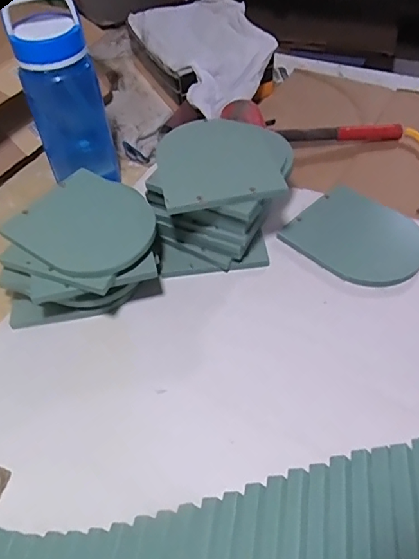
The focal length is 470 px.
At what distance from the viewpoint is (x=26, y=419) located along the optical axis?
20.90 inches

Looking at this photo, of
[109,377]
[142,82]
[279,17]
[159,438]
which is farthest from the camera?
[279,17]

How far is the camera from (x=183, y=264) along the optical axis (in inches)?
25.31

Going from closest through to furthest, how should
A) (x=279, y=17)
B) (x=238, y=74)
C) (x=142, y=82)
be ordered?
(x=238, y=74) < (x=142, y=82) < (x=279, y=17)

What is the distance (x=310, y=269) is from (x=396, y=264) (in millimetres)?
111

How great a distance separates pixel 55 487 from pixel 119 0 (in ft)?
5.21

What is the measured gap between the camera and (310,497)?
1.100 ft

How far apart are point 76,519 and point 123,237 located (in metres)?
0.30

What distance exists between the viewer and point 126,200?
61.6 cm

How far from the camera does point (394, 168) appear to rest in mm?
782

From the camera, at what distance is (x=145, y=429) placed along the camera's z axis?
0.50 meters

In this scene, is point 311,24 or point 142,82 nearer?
point 142,82

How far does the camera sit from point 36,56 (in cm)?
58.2

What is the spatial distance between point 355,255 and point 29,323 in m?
0.43

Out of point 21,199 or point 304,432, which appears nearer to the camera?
point 304,432

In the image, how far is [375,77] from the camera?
101.0 cm

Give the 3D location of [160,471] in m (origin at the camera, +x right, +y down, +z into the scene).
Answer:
(-0.047, 0.187, 0.466)

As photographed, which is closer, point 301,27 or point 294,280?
point 294,280

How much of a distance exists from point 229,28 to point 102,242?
647 millimetres

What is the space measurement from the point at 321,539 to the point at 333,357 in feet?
0.86

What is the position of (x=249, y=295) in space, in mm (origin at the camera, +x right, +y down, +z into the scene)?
(51, 20, 608)

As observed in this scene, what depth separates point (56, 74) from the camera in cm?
62.0

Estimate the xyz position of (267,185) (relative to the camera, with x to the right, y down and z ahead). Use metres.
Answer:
(0.070, -0.114, 0.572)
